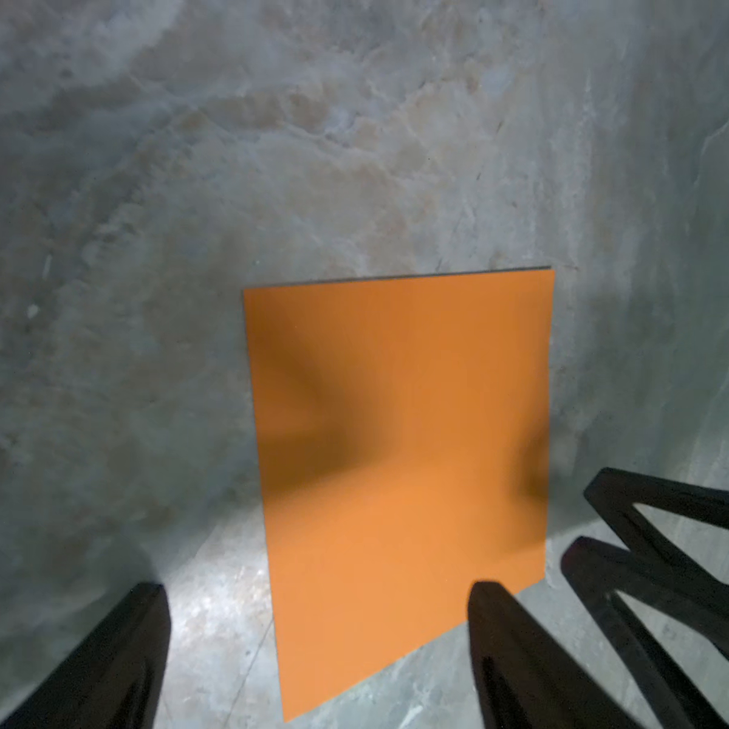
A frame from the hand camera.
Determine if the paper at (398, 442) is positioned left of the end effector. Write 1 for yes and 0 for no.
0

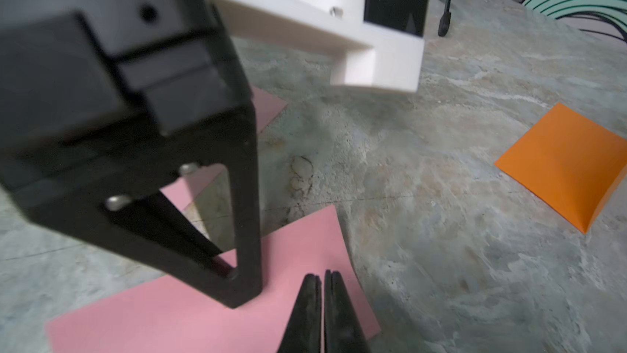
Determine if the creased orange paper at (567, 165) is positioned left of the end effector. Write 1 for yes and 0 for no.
0

